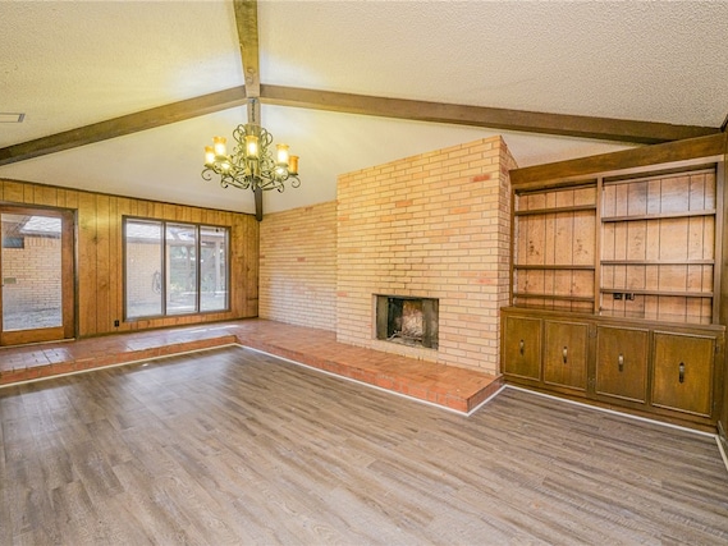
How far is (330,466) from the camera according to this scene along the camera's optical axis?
2.10 meters

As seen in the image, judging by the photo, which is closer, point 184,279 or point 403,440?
point 403,440

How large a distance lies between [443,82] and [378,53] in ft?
2.01

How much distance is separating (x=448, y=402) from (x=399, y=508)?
1332mm

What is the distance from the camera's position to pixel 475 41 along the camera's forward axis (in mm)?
2073

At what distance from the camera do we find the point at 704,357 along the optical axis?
2489mm

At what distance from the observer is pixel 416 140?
3.71 metres

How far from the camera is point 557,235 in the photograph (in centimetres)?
357

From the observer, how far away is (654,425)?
2634 millimetres

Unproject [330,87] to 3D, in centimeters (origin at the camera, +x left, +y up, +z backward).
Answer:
(32, 180, -302)

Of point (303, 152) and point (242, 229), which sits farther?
point (242, 229)

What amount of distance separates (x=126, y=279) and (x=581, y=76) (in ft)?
23.0

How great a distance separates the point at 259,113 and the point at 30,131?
2.45 meters

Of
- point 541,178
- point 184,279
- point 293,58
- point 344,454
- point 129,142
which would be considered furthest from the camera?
point 184,279

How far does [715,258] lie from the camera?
2.63 metres

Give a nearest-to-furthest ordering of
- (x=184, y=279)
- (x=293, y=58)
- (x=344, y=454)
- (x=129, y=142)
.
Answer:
1. (x=344, y=454)
2. (x=293, y=58)
3. (x=129, y=142)
4. (x=184, y=279)

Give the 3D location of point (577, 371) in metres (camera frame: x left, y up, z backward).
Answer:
(-2.11, -0.97, -3.06)

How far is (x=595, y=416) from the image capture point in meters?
2.79

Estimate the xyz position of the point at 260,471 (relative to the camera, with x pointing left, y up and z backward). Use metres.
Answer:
(0.68, -1.30, -2.05)

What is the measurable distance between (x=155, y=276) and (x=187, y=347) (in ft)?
6.73

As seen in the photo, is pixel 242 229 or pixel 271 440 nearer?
pixel 271 440

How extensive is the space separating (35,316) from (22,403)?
101 inches

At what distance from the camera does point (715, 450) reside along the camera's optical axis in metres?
2.27
